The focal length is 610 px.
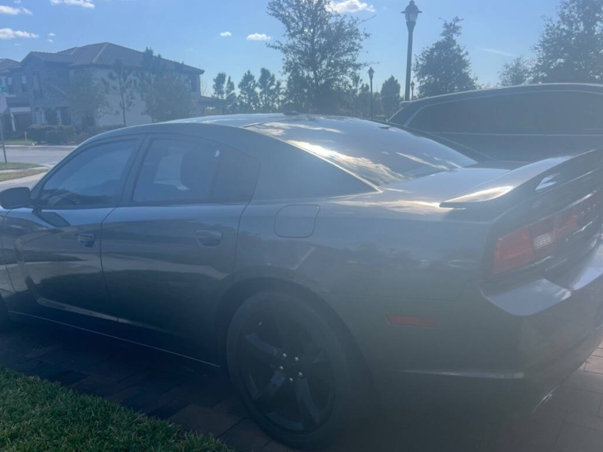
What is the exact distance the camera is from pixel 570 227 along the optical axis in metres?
2.78

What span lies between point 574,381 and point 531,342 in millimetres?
1445

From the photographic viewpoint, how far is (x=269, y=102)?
2546cm

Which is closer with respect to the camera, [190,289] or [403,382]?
[403,382]

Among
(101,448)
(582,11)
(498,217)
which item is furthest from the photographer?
(582,11)

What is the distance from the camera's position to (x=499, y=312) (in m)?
2.26

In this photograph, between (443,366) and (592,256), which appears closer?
(443,366)

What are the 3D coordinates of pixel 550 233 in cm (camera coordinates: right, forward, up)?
(107, 259, -3)

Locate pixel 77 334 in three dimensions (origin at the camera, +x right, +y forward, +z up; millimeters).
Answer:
(-1493, 4081, -726)

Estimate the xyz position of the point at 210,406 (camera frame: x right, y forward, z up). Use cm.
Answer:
(-51, 343, -102)

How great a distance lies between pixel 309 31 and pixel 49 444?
15717mm

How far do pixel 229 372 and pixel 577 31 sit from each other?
58.6 ft

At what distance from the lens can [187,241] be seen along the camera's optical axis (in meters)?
3.17

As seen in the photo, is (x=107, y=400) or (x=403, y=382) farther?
(x=107, y=400)

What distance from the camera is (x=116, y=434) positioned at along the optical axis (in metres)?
2.97

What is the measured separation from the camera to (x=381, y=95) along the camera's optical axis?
6546cm

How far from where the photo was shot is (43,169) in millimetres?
23419

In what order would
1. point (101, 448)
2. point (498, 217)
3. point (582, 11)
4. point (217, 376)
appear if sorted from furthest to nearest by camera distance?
1. point (582, 11)
2. point (217, 376)
3. point (101, 448)
4. point (498, 217)

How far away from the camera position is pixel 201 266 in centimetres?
309

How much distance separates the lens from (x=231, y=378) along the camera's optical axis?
123 inches

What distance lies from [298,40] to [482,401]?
16.0 metres

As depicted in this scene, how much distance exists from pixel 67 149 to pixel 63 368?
131 feet

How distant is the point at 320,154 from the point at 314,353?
100cm
